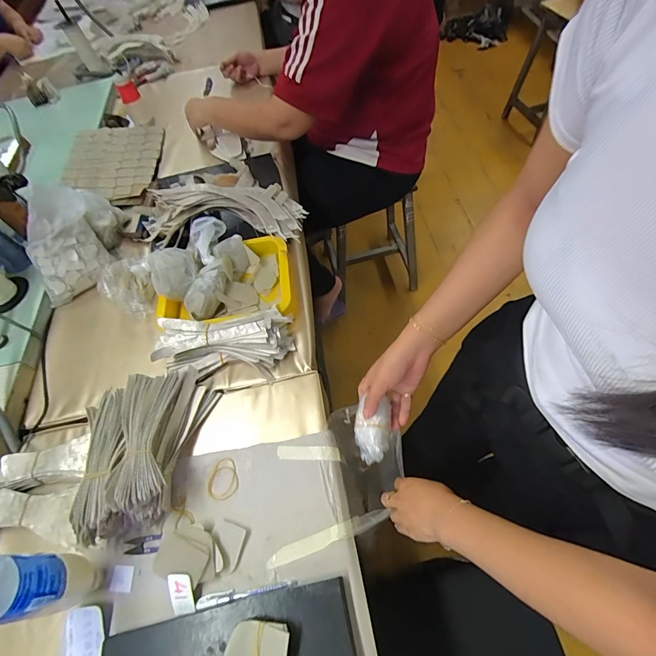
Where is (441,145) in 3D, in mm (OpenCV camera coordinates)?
(599, -969, 1940)

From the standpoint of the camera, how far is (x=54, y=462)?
0.565 metres

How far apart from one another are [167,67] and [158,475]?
1360mm

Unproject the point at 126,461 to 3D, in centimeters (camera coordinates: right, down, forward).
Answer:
(-27.7, 18.4, 50.3)

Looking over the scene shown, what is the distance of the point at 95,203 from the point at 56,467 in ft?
1.760

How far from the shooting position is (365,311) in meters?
1.503

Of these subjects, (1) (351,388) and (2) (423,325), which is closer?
(2) (423,325)

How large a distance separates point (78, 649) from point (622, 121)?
762 millimetres

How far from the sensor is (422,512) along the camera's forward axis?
0.440 m

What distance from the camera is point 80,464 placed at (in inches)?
21.87

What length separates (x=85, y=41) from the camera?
3.899 ft

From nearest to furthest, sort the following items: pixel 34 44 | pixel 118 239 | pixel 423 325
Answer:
1. pixel 423 325
2. pixel 118 239
3. pixel 34 44

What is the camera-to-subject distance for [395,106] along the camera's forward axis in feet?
2.911

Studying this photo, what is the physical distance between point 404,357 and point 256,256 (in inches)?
16.70

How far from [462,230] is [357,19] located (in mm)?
1138

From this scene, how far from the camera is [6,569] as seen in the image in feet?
1.274

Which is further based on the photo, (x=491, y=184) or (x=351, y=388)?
(x=491, y=184)

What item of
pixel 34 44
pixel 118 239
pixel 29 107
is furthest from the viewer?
pixel 34 44

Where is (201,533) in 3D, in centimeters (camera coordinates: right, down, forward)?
(-17.2, 28.0, 49.9)

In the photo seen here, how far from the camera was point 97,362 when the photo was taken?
2.279 ft

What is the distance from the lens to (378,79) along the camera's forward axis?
2.697 feet

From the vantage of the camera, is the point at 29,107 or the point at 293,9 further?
the point at 293,9

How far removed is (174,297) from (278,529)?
0.440m
